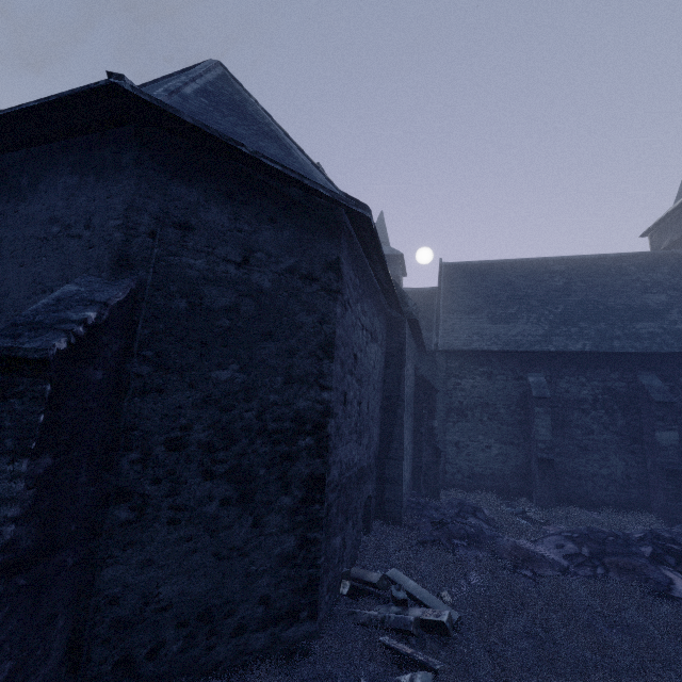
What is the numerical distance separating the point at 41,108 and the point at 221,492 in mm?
5443

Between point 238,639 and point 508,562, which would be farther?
point 508,562

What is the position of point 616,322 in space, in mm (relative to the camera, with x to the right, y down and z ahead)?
(13140, -890, 16266)

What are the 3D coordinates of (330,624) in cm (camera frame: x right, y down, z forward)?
(-17, 475, 570)

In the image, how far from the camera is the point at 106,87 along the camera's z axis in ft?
13.0

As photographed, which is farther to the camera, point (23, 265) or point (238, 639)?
point (23, 265)

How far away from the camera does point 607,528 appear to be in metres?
11.3

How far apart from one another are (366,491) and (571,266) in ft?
60.0

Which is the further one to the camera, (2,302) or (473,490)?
(473,490)

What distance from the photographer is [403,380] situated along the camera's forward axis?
11344mm

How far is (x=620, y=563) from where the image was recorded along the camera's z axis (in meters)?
8.59

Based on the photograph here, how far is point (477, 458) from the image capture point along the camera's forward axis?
625 inches

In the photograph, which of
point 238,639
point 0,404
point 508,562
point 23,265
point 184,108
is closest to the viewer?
point 0,404

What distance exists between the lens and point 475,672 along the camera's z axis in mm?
4773

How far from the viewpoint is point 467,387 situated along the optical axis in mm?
16641

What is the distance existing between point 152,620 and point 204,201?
5.37 m

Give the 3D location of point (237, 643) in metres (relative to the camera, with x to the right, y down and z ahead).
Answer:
(-1.35, 3.91, 4.42)

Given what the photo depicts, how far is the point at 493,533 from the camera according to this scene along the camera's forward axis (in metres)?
9.91

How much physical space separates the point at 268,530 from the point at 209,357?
2.57 metres

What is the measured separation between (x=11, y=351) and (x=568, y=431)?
59.7 feet

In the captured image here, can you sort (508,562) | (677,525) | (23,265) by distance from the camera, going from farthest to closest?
(677,525)
(508,562)
(23,265)

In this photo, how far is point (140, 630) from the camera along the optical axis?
389 cm

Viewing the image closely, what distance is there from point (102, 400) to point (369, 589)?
5.65 m
